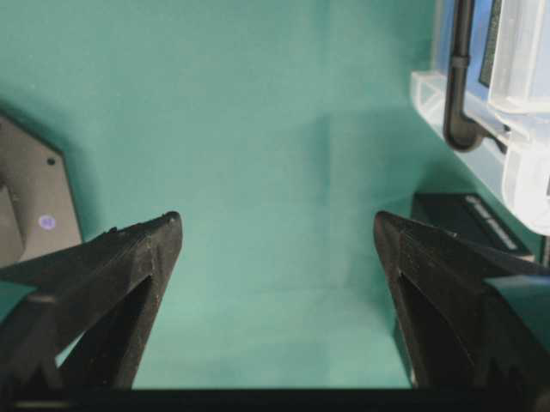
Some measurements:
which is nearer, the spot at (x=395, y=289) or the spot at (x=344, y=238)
the spot at (x=395, y=289)
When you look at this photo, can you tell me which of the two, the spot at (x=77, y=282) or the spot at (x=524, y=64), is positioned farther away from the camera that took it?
the spot at (x=524, y=64)
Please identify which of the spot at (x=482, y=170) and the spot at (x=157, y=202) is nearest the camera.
the spot at (x=482, y=170)
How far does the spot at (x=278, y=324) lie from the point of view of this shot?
roughly 46 centimeters
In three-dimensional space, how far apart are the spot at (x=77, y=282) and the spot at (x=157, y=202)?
roughly 30 centimeters
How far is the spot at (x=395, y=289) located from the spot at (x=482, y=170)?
roughly 17 centimeters
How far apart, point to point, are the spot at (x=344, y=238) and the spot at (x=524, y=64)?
roughly 23 centimeters
